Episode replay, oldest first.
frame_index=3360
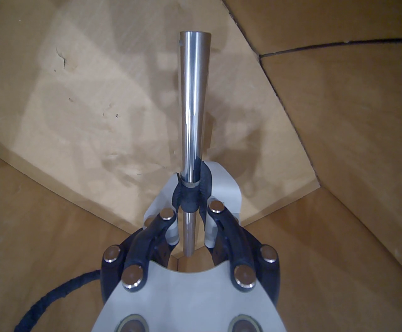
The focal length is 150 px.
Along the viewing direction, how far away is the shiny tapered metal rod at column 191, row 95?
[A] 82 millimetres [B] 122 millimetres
[A] 82 millimetres
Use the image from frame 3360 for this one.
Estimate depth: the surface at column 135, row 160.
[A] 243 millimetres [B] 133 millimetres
[B] 133 millimetres
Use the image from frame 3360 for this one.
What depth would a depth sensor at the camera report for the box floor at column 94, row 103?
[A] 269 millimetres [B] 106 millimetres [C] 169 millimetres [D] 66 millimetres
[B] 106 millimetres
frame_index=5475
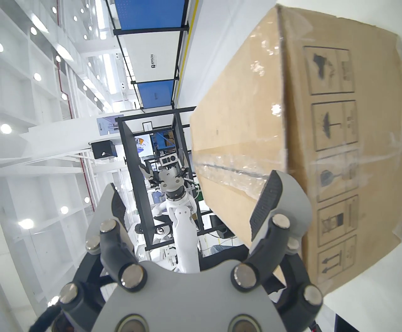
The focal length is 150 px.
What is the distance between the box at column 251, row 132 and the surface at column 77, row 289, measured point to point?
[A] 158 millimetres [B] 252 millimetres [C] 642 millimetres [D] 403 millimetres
[A] 158 millimetres
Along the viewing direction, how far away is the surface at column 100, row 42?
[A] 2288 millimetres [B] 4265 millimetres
[B] 4265 millimetres
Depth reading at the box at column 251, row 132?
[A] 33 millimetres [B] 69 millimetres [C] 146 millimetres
[C] 146 millimetres
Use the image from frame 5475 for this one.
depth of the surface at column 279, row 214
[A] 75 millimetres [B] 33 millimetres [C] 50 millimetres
[A] 75 millimetres
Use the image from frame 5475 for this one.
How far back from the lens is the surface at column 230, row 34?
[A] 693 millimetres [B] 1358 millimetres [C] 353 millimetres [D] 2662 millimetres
[B] 1358 millimetres
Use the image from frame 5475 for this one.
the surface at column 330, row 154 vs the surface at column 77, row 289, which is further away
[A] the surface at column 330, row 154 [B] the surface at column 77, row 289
[A] the surface at column 330, row 154
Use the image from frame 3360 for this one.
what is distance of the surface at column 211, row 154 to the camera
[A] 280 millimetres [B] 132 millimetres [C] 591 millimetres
[B] 132 millimetres
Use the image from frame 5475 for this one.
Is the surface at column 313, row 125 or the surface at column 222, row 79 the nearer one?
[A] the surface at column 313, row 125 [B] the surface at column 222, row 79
[A] the surface at column 313, row 125
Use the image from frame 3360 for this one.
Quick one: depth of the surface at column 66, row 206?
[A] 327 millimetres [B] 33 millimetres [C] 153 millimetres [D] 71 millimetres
[C] 153 millimetres
